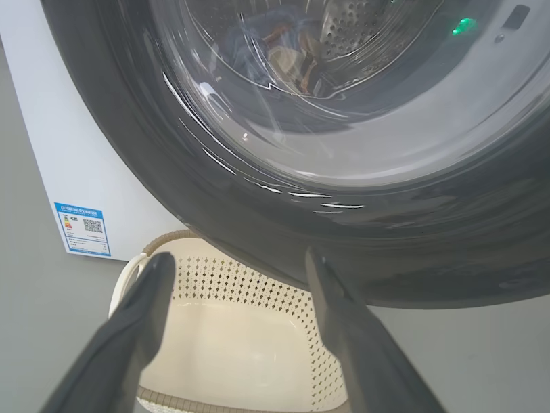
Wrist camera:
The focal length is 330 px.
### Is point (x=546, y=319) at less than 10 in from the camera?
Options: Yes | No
No

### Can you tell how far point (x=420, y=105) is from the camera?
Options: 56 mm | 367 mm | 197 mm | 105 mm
367 mm

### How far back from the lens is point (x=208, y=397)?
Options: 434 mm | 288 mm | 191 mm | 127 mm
434 mm

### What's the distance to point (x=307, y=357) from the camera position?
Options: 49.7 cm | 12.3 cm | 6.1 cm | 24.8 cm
49.7 cm

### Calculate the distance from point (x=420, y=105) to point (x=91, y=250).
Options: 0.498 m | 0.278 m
0.498 m

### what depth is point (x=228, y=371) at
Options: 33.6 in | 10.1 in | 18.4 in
18.4 in

